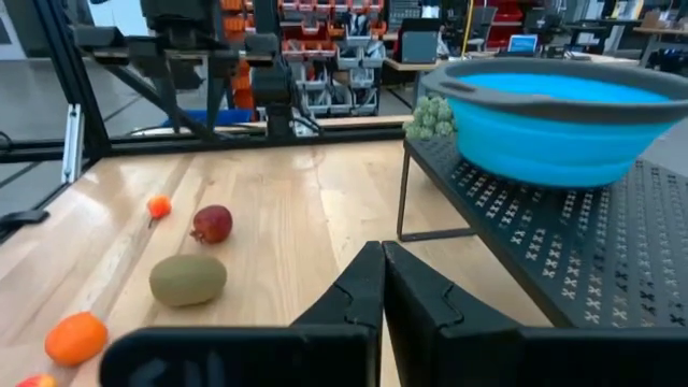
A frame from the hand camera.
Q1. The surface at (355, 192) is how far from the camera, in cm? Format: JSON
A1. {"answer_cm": 56.5}

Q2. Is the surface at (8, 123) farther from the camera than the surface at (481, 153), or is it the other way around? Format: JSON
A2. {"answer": "surface at (8, 123)"}

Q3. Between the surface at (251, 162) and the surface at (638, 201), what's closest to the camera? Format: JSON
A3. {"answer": "surface at (638, 201)"}

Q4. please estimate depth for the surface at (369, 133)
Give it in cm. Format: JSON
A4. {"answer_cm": 77.1}

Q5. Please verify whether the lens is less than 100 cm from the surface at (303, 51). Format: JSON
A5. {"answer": false}

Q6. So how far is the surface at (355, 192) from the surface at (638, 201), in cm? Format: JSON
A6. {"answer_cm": 36.7}

